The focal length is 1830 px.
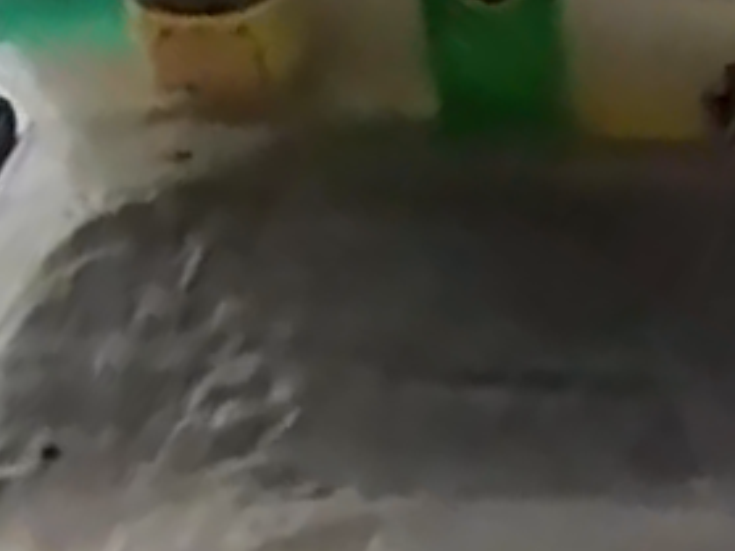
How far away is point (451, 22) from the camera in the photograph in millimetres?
580

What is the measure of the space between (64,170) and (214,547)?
0.154 meters

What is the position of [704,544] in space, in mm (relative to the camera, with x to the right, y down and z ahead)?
(84, 67, 455)

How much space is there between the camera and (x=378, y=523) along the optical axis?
18.41 inches

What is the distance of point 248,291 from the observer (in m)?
0.534

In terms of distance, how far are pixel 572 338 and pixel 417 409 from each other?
0.164ft

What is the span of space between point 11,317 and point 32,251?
0.086ft

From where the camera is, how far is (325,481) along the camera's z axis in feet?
1.600

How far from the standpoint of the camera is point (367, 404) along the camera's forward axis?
19.80 inches

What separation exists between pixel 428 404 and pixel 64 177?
0.475 ft

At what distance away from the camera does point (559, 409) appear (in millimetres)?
495

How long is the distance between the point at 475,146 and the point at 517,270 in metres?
0.058

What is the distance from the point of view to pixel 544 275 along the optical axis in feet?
1.745

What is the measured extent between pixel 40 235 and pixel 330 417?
110mm

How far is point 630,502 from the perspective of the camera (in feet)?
1.534

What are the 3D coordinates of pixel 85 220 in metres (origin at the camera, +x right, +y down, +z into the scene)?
(-0.083, -0.017, 0.553)

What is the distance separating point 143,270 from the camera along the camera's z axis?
0.539m

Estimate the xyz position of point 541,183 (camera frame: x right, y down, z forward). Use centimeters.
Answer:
(5.4, -2.8, 56.3)
